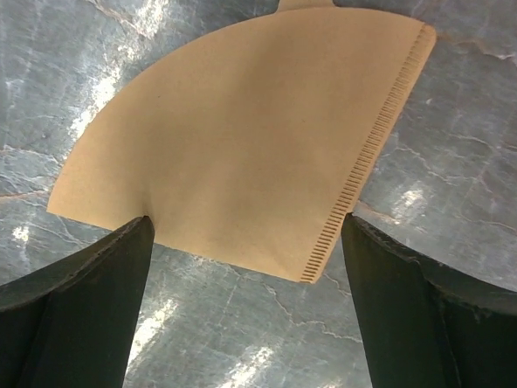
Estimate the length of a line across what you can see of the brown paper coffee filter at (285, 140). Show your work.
Physical size ≈ 9.5 cm
Opposite edges: (143, 71), (366, 180)
Apparent size = sqrt((366 - 143)^2 + (180 - 71)^2) = 248 px
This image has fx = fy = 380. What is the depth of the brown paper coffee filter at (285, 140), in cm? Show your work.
Distance from the camera = focal length * physical size / apparent size = 380 * 9.5 / 248 = 14.6 cm
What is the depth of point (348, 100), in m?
0.14
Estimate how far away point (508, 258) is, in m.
0.18
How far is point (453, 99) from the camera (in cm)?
14.4
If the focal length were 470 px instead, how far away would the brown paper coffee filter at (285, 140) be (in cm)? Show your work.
Distance from the camera = focal length * physical size / apparent size = 470 * 9.5 / 248 = 18.0 cm
